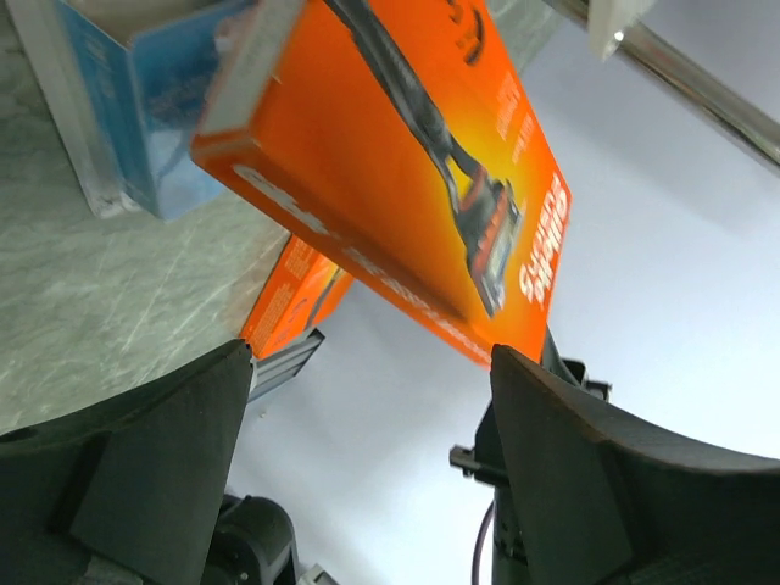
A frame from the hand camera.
Q1. If this photo were mirrored horizontally, which would appear on the right, the blue pack at (x=148, y=82) or the orange pack at (x=372, y=122)?
A1. the blue pack

Q2. Starting at the orange pack at (x=372, y=122) in the picture, which direction, right or left, leads horizontally to the blue pack at (x=148, y=82)?
A2. left

